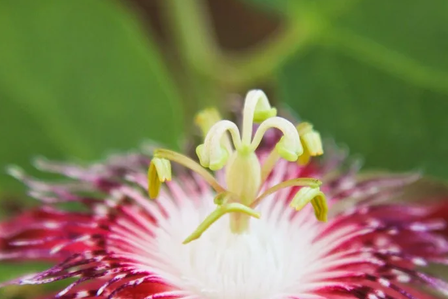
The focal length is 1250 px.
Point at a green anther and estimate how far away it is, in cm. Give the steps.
Pixel: (219, 214)
Endpoints: (182, 241), (248, 206)
Size in pixels = √((248 − 182)² + (241 − 206)²) = 75 px
Real size ≈ 1.1 cm
Depth = focal length × real size ÷ size in pixels = 1250 × 1.1 ÷ 75 = 18.3 cm
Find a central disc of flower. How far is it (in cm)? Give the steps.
Pixel: (235, 254)
Endpoints: (149, 248), (320, 258)
Size in pixels = √((320 − 149)² + (258 − 248)²) = 171 px
Real size ≈ 2.6 cm
Depth = focal length × real size ÷ size in pixels = 1250 × 2.6 ÷ 171 = 19.0 cm
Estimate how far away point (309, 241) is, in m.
0.20
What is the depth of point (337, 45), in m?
0.23
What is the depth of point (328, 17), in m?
0.24
